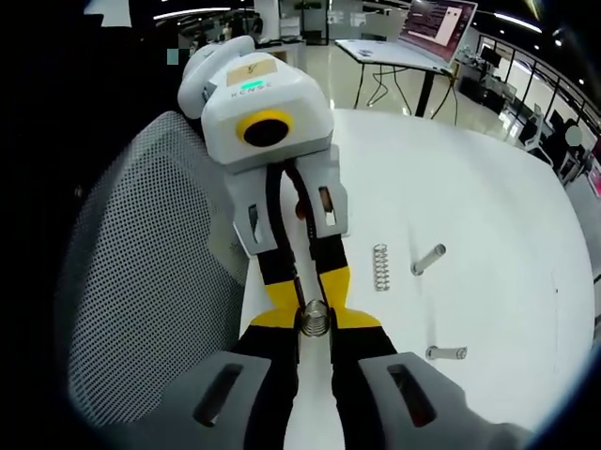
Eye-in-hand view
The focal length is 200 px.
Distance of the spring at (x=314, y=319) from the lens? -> About 11.3 cm
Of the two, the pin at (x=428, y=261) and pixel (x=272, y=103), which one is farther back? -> The pin at (x=428, y=261)
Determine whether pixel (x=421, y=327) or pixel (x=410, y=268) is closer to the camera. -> Pixel (x=421, y=327)
